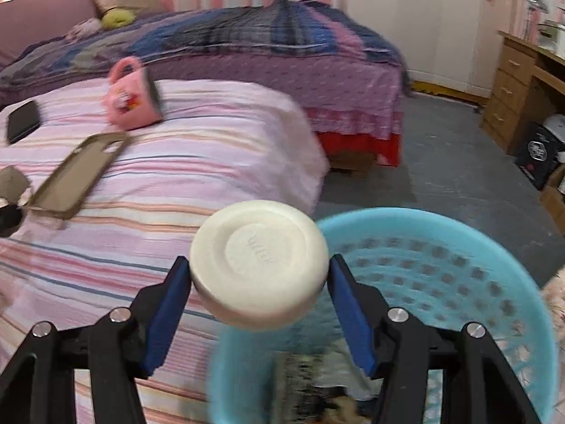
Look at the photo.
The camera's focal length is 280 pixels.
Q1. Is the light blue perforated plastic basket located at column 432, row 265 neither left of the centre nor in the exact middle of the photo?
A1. yes

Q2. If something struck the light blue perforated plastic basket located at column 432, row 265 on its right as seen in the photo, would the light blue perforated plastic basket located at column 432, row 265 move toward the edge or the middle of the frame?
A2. the middle

